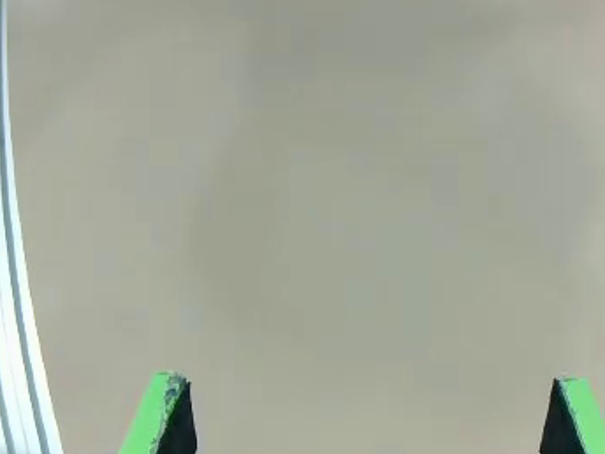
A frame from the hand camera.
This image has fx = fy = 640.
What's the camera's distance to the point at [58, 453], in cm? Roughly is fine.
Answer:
44 cm, roughly.
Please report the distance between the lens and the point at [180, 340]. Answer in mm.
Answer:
It's roughly 319 mm from the lens.
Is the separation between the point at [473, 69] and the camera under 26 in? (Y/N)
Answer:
Y
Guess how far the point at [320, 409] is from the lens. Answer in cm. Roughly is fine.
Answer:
Maybe 30 cm.
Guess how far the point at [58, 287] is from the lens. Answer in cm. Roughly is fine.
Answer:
33 cm from the camera.
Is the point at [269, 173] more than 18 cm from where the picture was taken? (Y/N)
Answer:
Y
